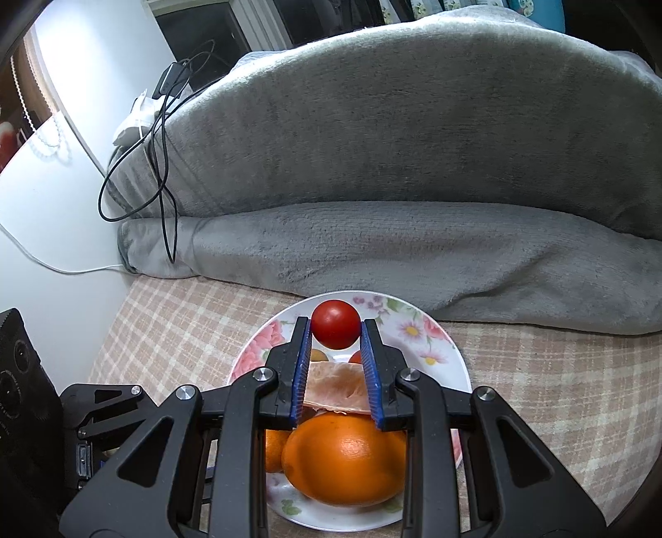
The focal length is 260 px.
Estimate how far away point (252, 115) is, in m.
0.163
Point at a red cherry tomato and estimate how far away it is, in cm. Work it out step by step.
Location: (336, 330)
Opposite edges: (333, 349), (337, 299)
Size in the image = √((337 - 333)² + (349 - 299)²) = 50 px
True size ≈ 2.3 cm
Distance from the camera = focal length · true size / size in the image = 260 · 2.3 / 50 = 12.0 cm
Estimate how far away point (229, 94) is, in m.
0.152
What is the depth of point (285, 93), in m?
0.143
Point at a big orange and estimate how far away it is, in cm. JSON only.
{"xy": [347, 459], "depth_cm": 9.3}
